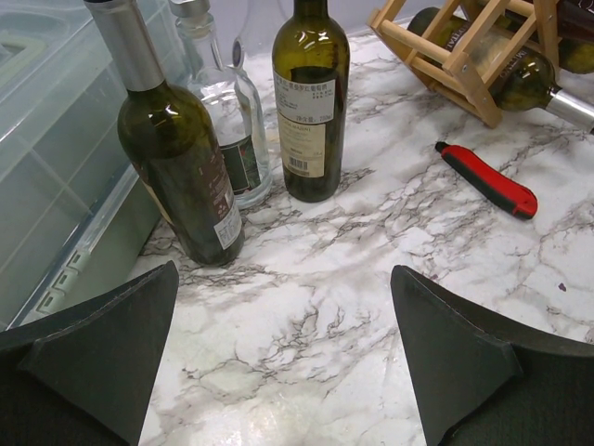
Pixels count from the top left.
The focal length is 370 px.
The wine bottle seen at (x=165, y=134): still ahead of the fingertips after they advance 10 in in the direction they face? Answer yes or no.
no
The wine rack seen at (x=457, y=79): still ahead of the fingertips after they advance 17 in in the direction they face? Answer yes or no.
no
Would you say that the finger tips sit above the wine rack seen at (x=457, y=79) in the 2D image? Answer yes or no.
no
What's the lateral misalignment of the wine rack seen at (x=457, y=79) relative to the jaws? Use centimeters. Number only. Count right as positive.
17.1
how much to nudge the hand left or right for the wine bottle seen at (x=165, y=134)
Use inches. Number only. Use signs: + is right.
-3.7
